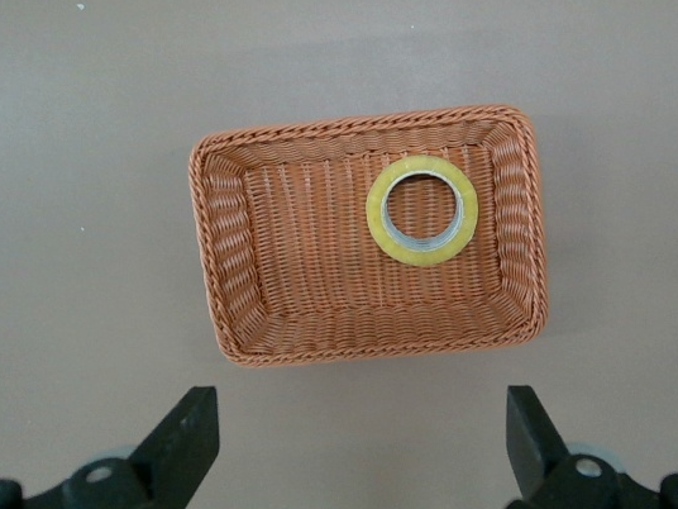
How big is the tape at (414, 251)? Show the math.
True span ≈ 11.1 cm
Edge pixels: (366, 210), (477, 210)
Span in pixels = 477 − 366 = 111 px
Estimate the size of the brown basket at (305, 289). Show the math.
True span ≈ 34.1 cm
Edge pixels: (202, 252), (540, 221)
Span in pixels = √((540 − 202)² + (252 − 221)²) = 339 px
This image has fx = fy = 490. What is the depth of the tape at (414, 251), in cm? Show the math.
Depth = focal length × true span ÷ span in pixels = 490 × 11.1 ÷ 111 = 49.0 cm
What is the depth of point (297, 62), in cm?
53.2
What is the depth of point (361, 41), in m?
0.527
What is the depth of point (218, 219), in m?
0.505
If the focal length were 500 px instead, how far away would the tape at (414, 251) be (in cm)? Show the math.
Depth = focal length × true span ÷ span in pixels = 500 × 11.1 ÷ 111 = 50.0 cm
